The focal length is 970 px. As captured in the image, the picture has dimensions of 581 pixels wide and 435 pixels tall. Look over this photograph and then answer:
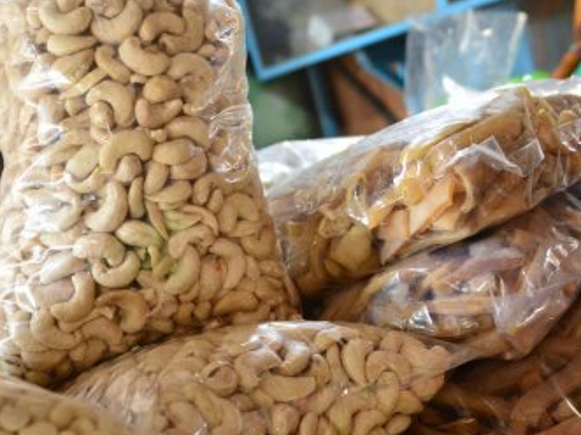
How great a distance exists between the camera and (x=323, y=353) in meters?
0.72

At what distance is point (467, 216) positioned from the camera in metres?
0.80

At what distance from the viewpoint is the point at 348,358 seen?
72cm

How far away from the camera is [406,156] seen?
2.71 ft

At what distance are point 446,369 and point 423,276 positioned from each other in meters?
0.10

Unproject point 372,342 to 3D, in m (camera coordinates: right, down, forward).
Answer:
(0.06, 0.10, 0.74)

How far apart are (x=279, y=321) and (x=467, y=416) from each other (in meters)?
0.18

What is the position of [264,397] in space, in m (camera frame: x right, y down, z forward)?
(-0.02, 0.13, 0.68)

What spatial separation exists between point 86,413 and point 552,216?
49cm

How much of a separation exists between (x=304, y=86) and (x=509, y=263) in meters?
3.90

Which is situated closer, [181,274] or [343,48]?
[181,274]

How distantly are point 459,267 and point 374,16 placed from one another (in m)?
3.38

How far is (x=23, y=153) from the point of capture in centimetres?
80

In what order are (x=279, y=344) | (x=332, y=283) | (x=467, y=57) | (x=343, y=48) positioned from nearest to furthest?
(x=279, y=344) → (x=332, y=283) → (x=467, y=57) → (x=343, y=48)

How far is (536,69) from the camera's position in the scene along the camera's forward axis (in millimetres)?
3724

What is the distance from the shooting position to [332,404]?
0.70m

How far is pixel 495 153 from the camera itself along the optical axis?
0.80m

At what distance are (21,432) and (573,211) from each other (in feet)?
1.82

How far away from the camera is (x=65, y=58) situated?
30.2 inches

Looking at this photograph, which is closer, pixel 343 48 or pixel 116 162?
pixel 116 162

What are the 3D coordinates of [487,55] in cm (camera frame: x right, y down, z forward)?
(57, -47, 284)

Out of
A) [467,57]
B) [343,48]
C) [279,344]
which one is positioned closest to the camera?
[279,344]

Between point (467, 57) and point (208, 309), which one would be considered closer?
point (208, 309)
